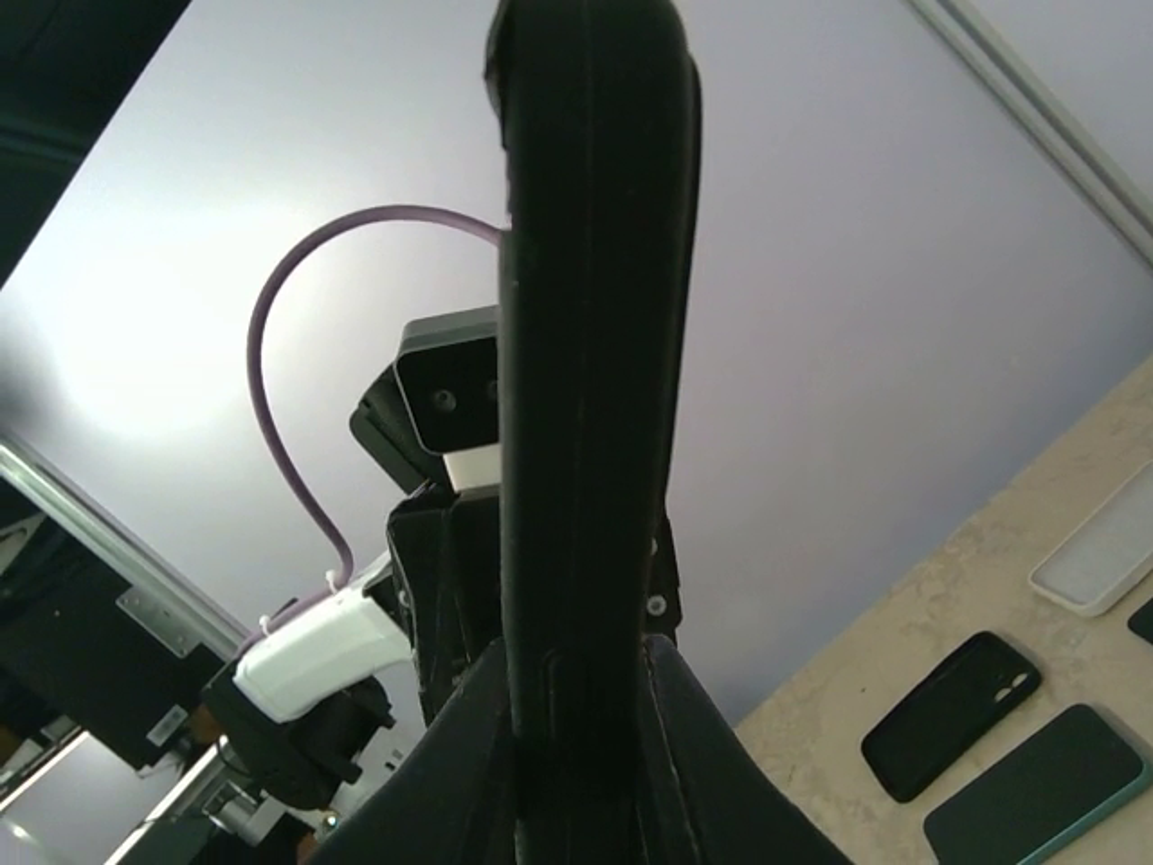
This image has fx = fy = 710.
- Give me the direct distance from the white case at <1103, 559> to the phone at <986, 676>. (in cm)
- 13.1 centimetres
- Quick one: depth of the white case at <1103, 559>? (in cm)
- 55.3 centimetres
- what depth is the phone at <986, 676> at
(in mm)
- 556 millimetres
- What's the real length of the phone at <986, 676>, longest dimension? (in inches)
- 5.9 inches
